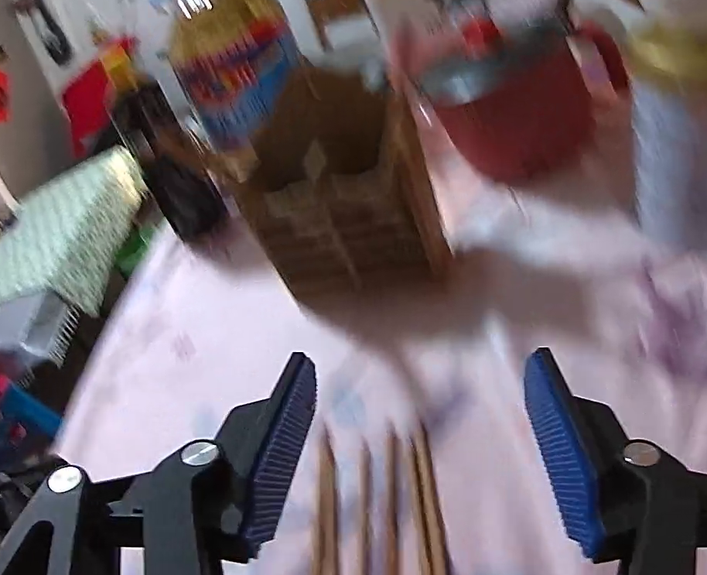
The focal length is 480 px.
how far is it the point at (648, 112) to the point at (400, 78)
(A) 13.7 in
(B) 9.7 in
(A) 13.7 in
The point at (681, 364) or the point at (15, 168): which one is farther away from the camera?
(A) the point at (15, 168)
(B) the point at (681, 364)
(A) the point at (15, 168)
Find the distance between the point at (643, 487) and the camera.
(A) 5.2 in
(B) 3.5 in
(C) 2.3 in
(C) 2.3 in
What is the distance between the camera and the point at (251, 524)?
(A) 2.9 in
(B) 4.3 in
(A) 2.9 in
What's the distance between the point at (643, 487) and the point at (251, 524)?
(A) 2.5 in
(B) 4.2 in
(A) 2.5 in
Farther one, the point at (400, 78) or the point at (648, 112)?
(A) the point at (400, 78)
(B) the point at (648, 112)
(A) the point at (400, 78)
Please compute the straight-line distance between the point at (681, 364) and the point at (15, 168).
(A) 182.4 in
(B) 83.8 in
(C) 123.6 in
(C) 123.6 in
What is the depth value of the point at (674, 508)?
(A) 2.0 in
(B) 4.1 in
(A) 2.0 in
